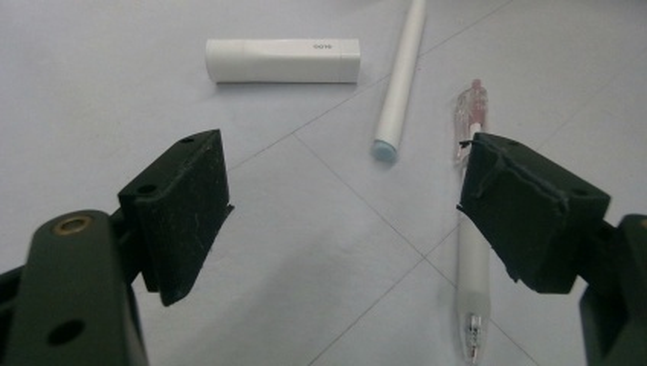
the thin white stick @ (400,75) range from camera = 7.7 inches
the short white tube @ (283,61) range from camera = 7.6 inches
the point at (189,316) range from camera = 5.1 inches
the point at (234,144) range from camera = 7.0 inches
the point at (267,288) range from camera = 5.3 inches
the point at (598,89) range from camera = 7.8 inches
